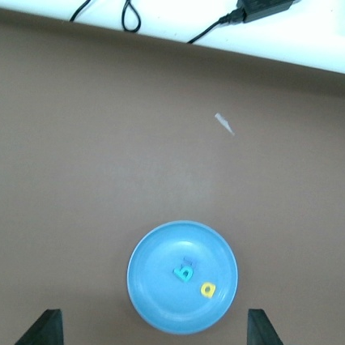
The blue plate seen at (156, 283) — how far ahead of the fingertips along the approach axis?
39.9 centimetres
